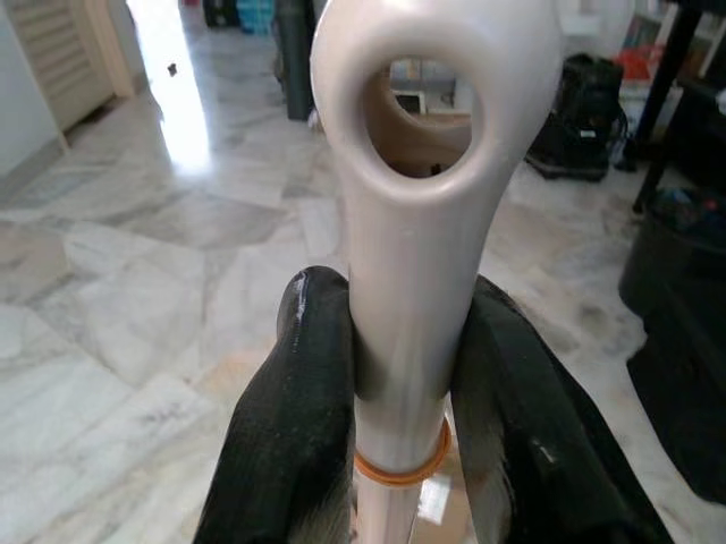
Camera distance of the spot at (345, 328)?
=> I'd estimate 7.4cm.
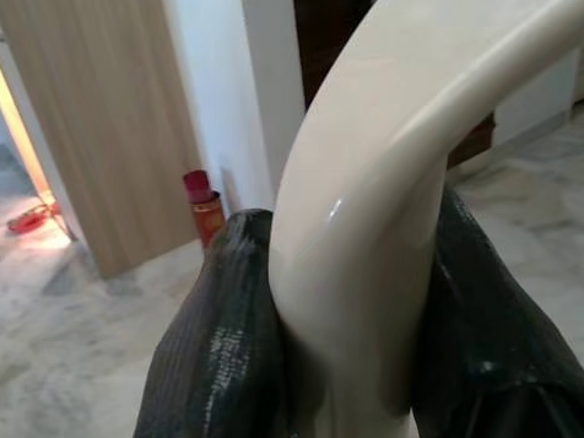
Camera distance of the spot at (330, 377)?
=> I'd estimate 6.6cm.
